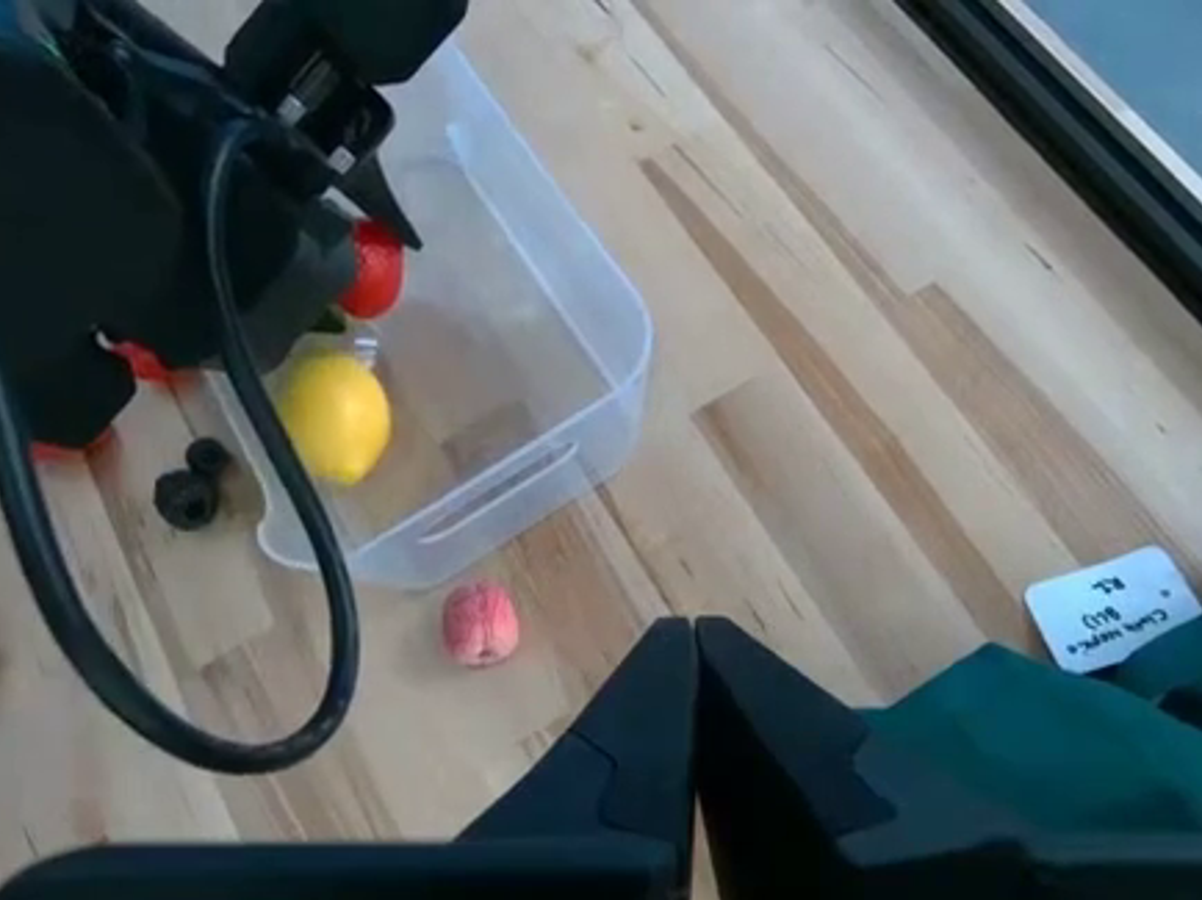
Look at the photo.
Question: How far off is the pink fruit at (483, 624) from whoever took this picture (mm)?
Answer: ~330 mm

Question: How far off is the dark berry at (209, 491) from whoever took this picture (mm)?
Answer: ~363 mm

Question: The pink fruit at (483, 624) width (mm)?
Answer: ~28 mm

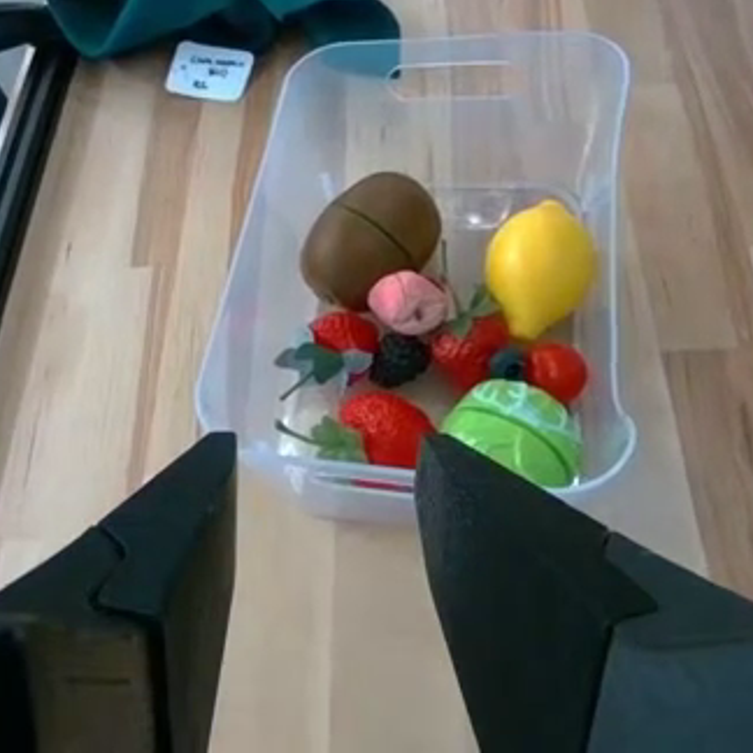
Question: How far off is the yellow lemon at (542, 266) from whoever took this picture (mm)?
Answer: ~290 mm

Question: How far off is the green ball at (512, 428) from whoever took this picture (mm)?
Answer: ~246 mm

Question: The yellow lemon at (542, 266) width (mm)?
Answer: ~44 mm

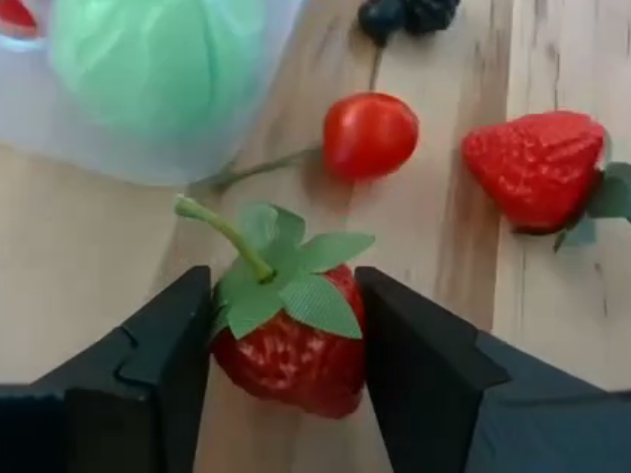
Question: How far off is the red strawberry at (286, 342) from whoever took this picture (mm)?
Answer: ~85 mm

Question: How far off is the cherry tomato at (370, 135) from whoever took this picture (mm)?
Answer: ~120 mm

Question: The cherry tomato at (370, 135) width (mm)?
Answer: ~24 mm

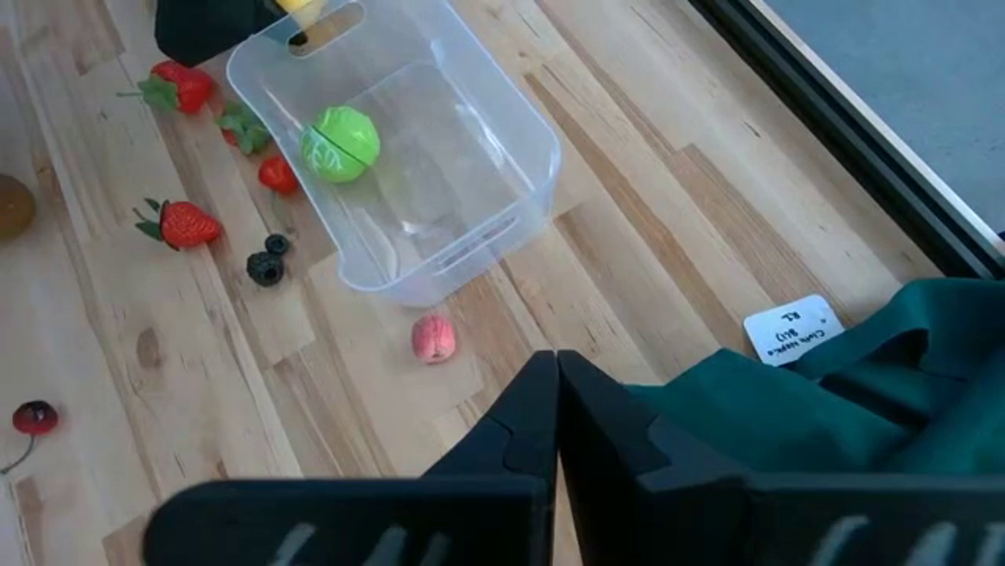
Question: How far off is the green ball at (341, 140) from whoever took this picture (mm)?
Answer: ~356 mm

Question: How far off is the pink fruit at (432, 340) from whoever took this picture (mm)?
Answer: ~328 mm

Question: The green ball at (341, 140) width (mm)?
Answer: ~54 mm

